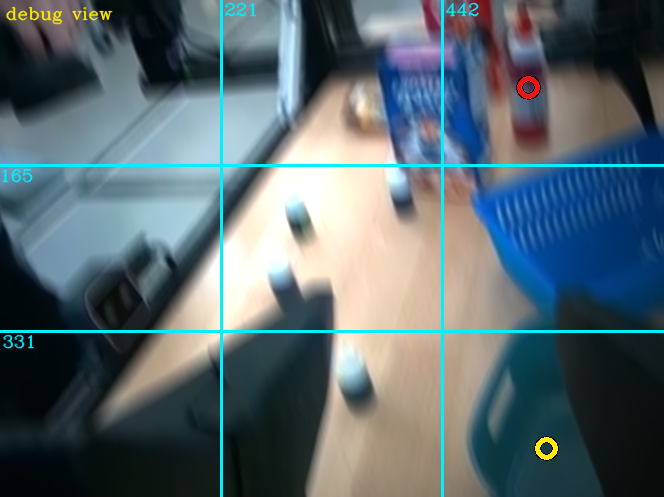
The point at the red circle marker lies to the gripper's right.
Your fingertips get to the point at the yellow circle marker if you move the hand 66 millimetres right, 162 millimetres down and 141 millimetres forward.
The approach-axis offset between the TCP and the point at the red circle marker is 410 millimetres.
